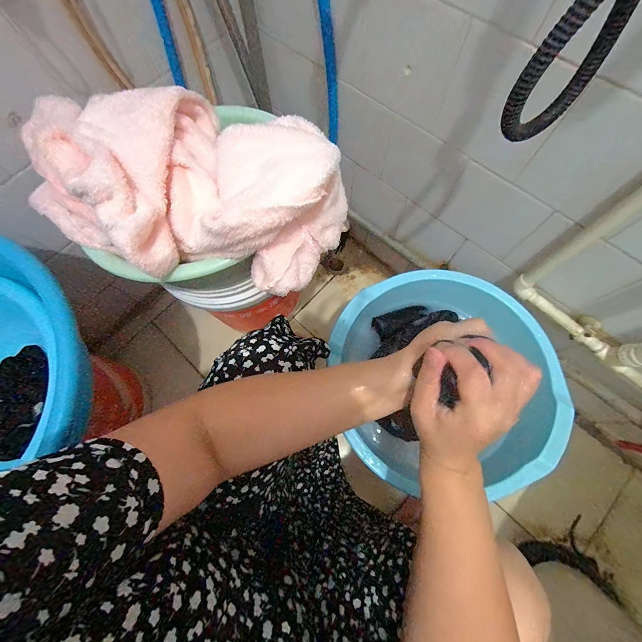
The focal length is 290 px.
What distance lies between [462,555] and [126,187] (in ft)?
1.559

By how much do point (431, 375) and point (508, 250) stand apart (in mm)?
424

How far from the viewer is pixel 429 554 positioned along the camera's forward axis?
0.847 ft

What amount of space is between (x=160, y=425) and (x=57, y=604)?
0.113 meters

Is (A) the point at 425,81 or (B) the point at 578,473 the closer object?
(A) the point at 425,81

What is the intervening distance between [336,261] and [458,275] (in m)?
0.444

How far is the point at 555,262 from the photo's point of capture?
467 mm

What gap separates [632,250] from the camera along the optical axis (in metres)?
0.404

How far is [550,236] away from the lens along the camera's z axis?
462mm

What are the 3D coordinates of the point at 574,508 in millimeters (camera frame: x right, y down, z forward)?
(614, 454, 711)

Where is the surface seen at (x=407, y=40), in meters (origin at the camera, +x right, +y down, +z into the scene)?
(0.119, -0.388, 0.406)

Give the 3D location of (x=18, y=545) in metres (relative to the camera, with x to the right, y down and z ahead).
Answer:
(-0.150, 0.112, 0.146)

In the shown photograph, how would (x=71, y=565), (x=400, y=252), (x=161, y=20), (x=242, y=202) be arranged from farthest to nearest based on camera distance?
(x=400, y=252) > (x=161, y=20) > (x=242, y=202) > (x=71, y=565)

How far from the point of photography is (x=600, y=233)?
392mm

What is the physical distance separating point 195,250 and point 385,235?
48.0cm

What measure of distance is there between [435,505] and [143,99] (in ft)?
1.751

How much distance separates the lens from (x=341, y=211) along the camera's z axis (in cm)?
42.4

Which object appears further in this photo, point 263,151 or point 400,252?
point 400,252

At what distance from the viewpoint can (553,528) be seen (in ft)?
2.317

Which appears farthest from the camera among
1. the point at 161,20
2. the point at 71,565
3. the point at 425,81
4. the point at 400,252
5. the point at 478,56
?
the point at 400,252

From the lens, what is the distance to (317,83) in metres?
0.596

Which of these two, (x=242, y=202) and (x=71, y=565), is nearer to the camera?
(x=71, y=565)

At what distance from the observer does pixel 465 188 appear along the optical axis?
1.664ft
